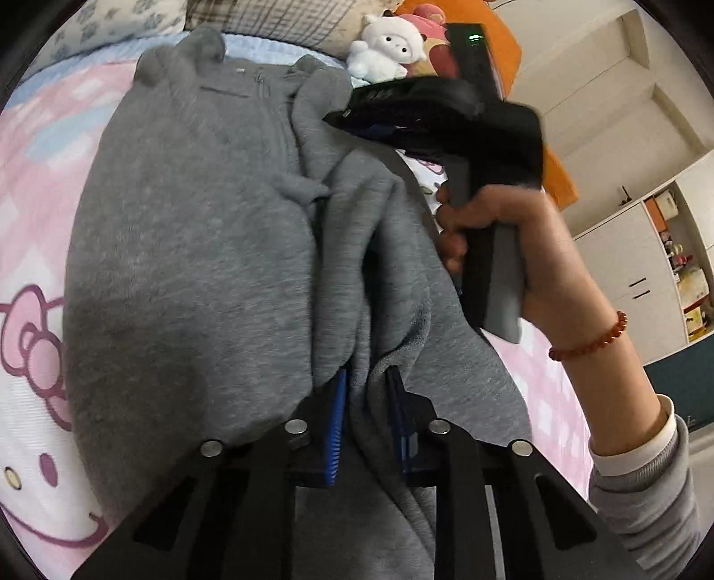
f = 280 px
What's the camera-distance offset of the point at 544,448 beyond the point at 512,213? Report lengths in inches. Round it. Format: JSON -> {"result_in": 5}
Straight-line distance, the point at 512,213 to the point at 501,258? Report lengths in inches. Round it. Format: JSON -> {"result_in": 1}
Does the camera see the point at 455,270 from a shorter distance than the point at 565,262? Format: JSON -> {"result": false}
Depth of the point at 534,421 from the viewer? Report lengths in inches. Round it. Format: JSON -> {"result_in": 10}
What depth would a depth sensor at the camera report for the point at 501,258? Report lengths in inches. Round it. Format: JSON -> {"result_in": 6}
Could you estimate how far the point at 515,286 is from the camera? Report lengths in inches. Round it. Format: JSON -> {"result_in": 6}
